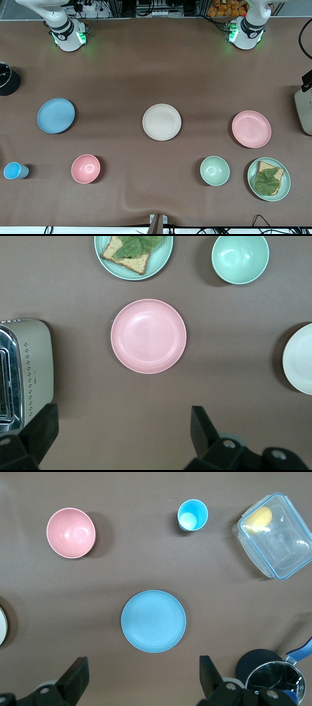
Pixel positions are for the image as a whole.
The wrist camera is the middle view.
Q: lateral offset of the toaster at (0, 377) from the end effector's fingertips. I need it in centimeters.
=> From here, 28.9 centimeters to the left.
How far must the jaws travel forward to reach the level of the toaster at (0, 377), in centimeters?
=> Estimated 31.4 centimeters.
